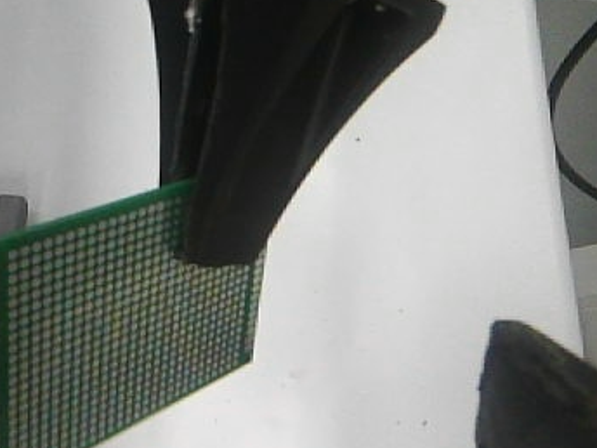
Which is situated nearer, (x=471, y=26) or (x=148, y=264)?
(x=148, y=264)

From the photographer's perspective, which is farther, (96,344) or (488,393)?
(96,344)

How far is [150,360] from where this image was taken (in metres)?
0.190

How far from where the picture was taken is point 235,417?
31.4 cm

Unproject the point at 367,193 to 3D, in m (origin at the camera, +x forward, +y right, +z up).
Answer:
(0.351, 0.028, 0.012)

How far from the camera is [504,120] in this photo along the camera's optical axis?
1.214 feet

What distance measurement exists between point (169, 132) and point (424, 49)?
21.2cm

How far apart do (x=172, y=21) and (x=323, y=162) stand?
16.2 cm

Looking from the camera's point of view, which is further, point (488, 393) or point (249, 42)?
point (249, 42)

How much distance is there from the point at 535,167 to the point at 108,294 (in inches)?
9.38

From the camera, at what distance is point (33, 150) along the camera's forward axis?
1.106ft

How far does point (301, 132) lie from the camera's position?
180mm

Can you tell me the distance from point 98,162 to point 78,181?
0.037ft

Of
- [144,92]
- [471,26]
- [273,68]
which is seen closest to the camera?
[273,68]

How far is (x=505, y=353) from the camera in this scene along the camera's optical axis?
0.349ft

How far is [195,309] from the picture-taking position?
197 millimetres

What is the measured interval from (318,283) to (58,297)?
0.593ft

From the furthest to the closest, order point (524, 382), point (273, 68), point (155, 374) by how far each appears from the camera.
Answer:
point (155, 374) → point (273, 68) → point (524, 382)

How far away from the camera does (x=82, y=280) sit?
6.55 inches

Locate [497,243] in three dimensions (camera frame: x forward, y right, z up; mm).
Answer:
(351, 79, -8)

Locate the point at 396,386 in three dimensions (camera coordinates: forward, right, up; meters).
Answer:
(0.326, 0.036, -0.060)

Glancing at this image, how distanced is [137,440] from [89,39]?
169 millimetres

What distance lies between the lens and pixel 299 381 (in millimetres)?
322
